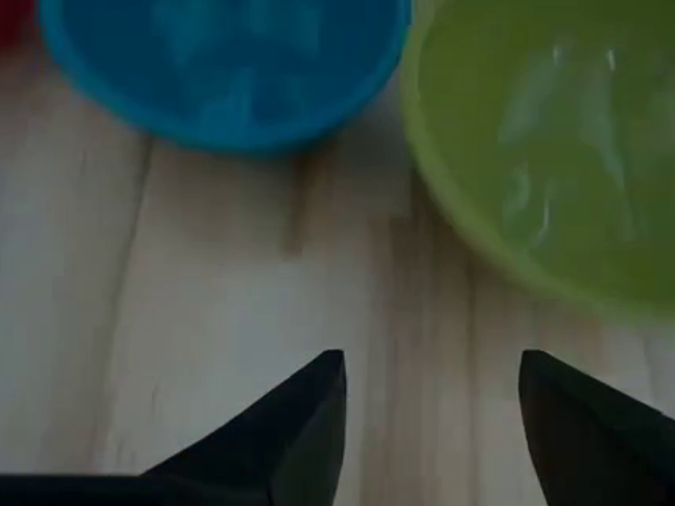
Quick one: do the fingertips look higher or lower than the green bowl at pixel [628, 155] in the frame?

Lower

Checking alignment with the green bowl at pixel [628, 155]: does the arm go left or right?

Right

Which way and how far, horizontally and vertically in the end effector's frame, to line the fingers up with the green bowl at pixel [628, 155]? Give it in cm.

Right: 12.1 centimetres, up: 2.5 centimetres

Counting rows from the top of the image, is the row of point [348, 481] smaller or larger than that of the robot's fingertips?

Larger

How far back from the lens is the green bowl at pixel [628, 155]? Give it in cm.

26.9 centimetres

